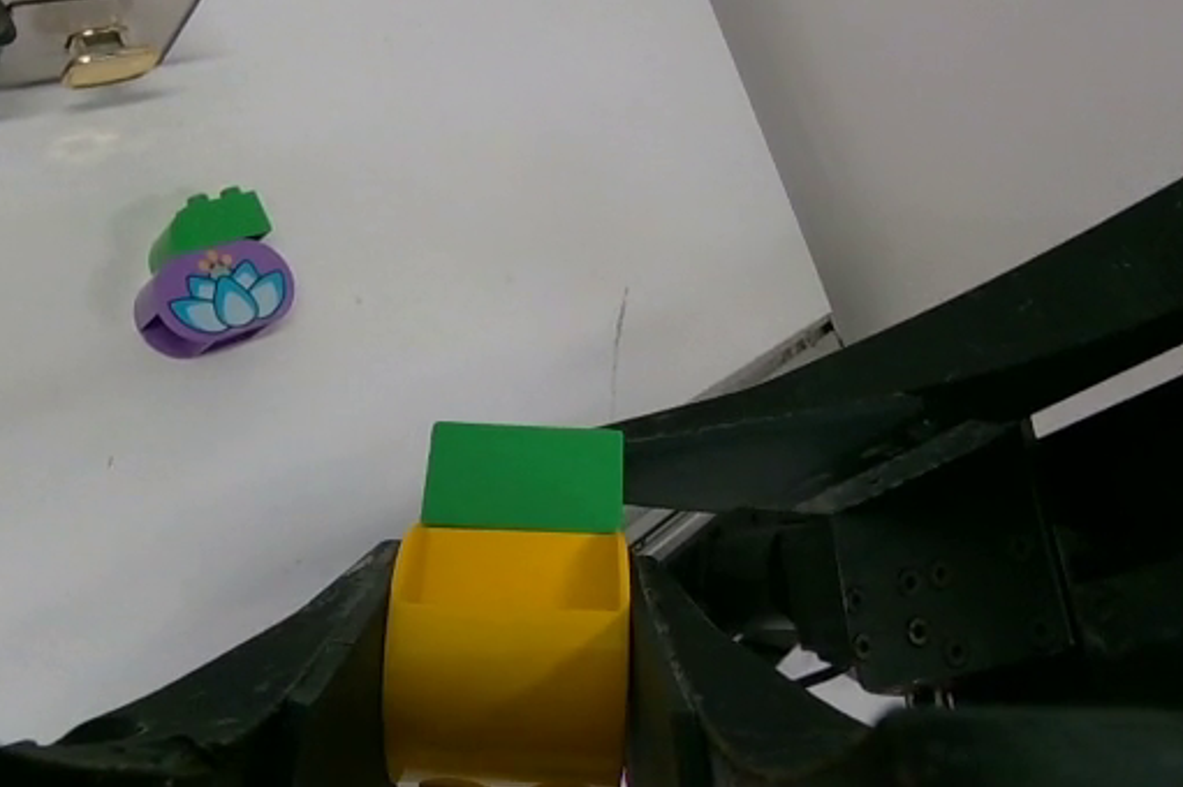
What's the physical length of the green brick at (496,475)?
~1.2 inches

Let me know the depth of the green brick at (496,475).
~5.7 inches

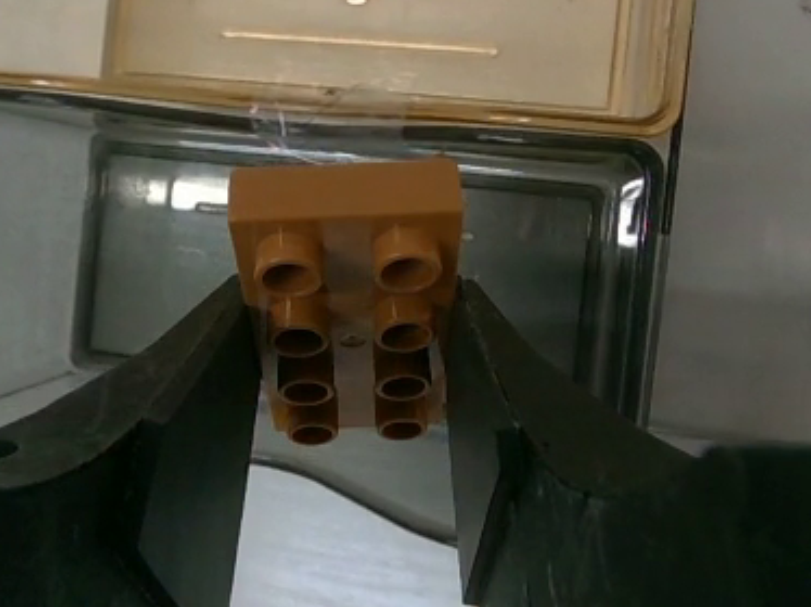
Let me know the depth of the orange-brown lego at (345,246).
~4.8 inches

